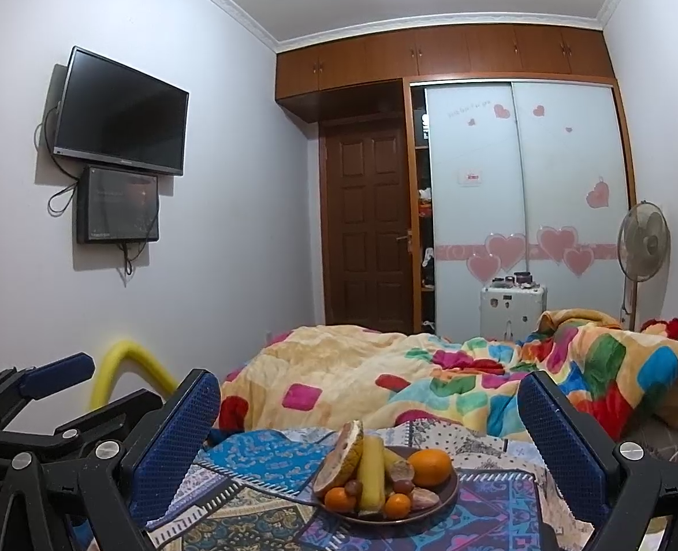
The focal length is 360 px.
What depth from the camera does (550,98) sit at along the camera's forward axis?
186.9 cm

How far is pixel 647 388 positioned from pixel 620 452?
70.7 cm

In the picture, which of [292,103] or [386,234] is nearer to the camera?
[292,103]

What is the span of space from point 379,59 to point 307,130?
107.0 cm

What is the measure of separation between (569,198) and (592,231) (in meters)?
0.263

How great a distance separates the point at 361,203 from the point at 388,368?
2223mm

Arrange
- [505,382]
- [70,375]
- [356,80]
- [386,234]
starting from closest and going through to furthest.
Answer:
[70,375] → [505,382] → [356,80] → [386,234]

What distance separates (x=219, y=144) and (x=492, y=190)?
67.45 inches

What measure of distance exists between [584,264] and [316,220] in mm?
2222

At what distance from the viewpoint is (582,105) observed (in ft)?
5.853

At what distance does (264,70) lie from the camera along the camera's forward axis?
7.734ft

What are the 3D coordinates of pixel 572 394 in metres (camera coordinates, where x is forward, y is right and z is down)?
(0.649, 0.520, 0.270)

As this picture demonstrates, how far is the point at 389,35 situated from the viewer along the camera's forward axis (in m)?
2.183

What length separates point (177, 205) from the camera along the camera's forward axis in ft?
5.396

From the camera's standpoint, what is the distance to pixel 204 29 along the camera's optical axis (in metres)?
1.656

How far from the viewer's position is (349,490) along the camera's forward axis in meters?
0.358

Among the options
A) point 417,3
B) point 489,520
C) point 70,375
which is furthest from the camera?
point 417,3

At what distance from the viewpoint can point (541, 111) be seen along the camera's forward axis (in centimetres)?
190.4

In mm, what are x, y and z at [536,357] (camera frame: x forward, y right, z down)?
(1086, 684, 287)

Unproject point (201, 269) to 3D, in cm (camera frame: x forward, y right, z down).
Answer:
(181.8, -73.9, -3.2)

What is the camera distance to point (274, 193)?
102.23 inches

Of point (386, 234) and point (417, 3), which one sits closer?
point (417, 3)

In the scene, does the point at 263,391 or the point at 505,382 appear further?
the point at 263,391
